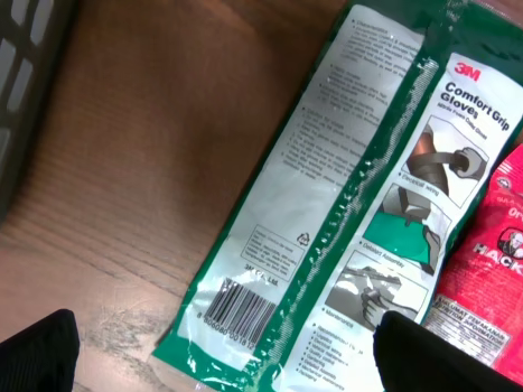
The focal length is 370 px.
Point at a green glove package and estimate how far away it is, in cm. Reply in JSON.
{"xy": [429, 80], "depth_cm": 22.6}
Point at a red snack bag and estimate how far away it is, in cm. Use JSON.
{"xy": [504, 314], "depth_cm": 21.0}
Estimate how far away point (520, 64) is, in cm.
23.1
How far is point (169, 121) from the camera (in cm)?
23.9
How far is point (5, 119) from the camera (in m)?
0.18
